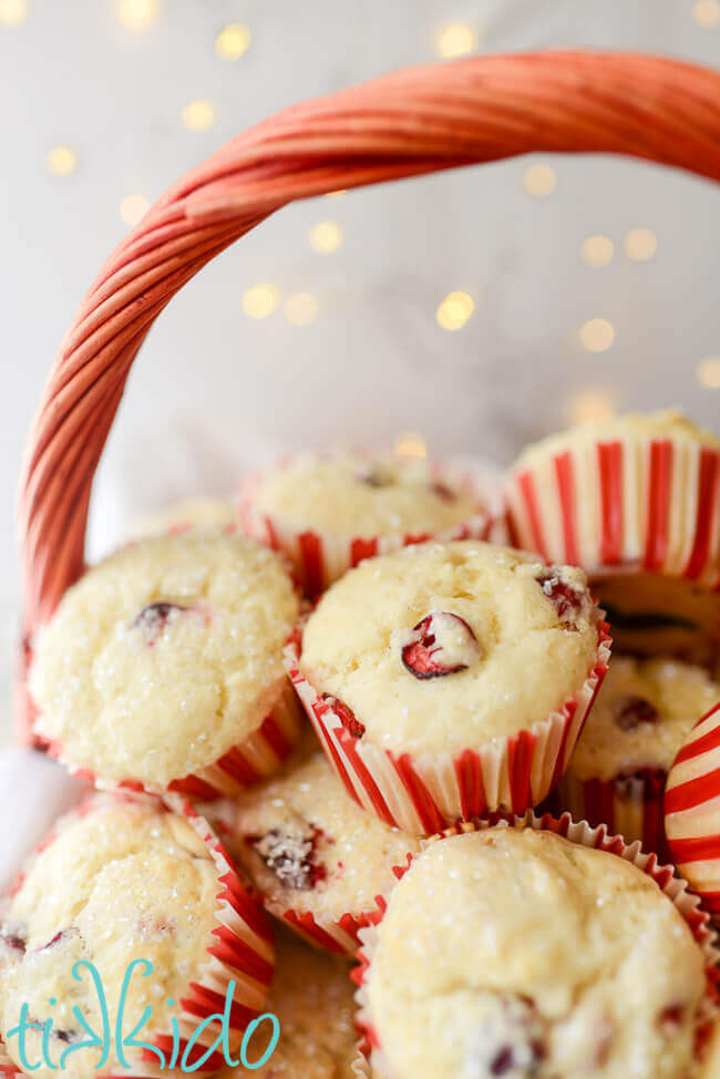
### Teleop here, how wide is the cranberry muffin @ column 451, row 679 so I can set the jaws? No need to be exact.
The cranberry muffin @ column 451, row 679: about 0.07 metres.

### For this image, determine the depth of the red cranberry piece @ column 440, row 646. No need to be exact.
0.27 metres or so.

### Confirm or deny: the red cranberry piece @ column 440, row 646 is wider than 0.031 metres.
No.

